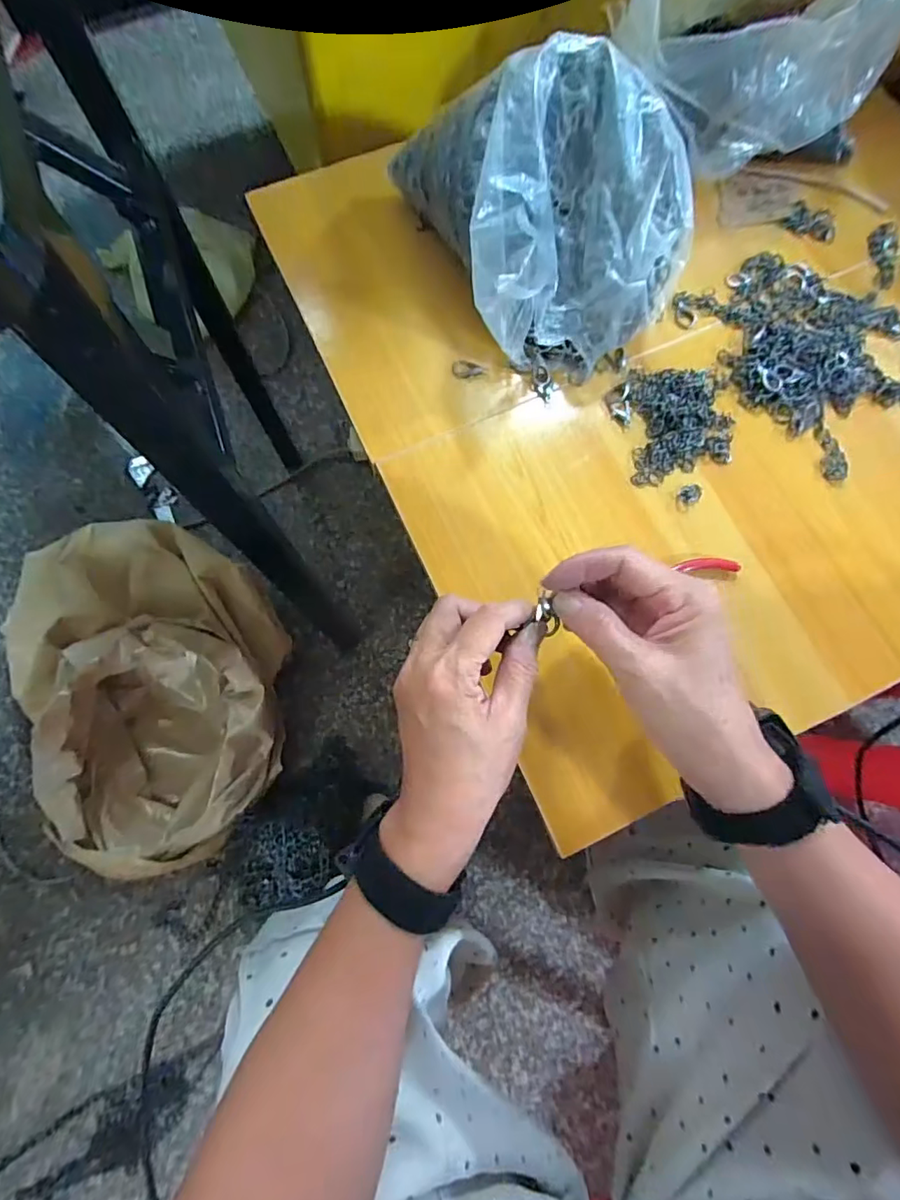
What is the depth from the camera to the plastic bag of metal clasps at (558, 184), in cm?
38.5
